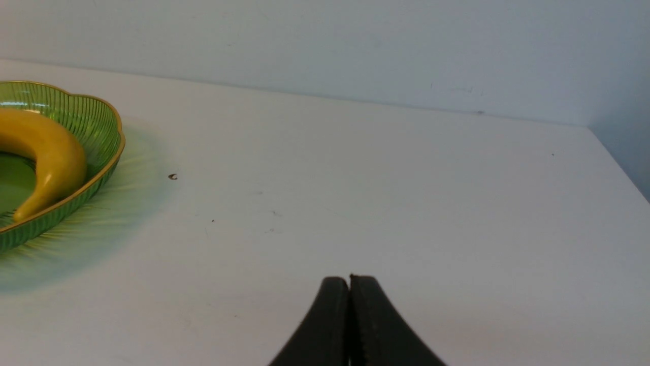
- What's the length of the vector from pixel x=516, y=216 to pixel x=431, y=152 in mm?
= 115
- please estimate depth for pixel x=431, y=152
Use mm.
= 484
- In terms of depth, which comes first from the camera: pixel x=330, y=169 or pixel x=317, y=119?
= pixel x=330, y=169
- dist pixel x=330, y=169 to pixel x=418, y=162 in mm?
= 92
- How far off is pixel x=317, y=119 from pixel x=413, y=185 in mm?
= 151
